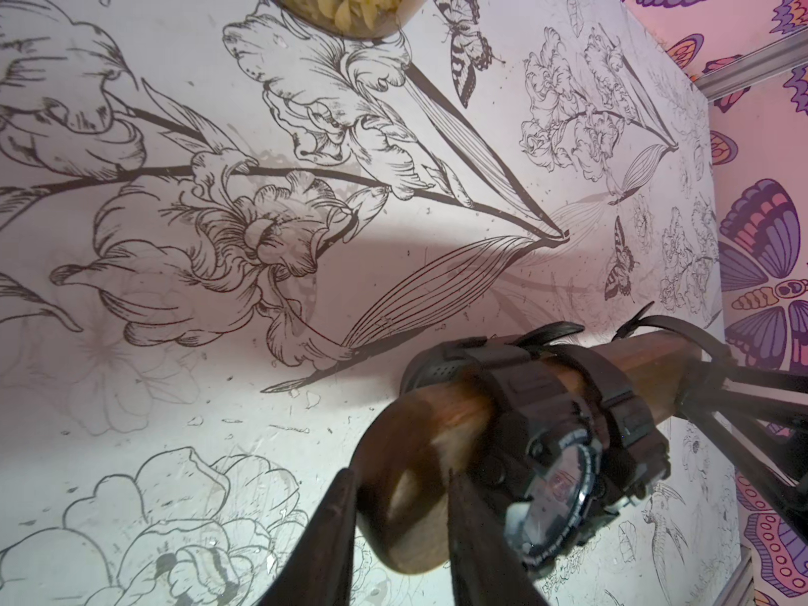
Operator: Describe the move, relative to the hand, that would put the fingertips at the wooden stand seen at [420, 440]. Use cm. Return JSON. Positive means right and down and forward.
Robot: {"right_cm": 0.4, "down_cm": -1.5, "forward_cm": 0.2}
